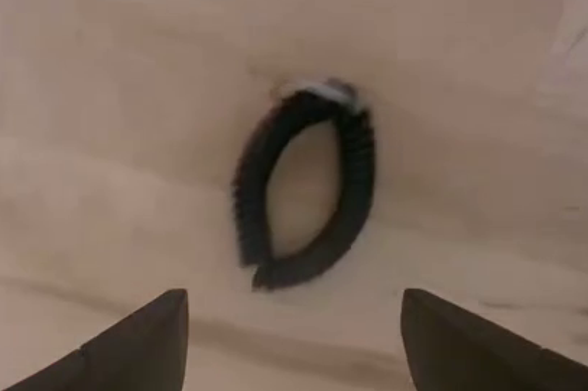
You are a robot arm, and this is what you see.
Q: the black spring keychain how wide
A: For the black spring keychain, the width is 4.5 cm.
Q: So how far away from us is the black spring keychain in this picture?
A: From the look of it, the black spring keychain is 15.5 cm from the camera.
